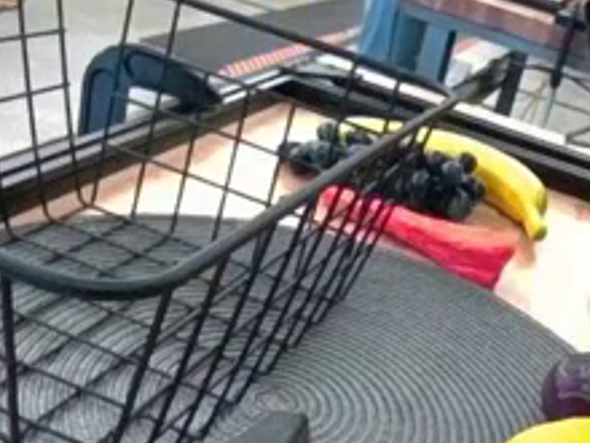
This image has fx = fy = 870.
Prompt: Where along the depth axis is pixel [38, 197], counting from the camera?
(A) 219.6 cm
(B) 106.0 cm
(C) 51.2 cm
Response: (C)

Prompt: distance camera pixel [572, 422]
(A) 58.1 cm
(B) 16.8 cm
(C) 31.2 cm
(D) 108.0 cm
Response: (C)

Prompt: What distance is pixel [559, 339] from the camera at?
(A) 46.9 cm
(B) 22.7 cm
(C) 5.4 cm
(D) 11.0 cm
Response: (A)

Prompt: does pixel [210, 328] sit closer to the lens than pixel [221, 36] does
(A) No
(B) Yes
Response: (B)

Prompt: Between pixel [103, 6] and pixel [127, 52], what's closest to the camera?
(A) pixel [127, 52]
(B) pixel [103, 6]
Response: (A)

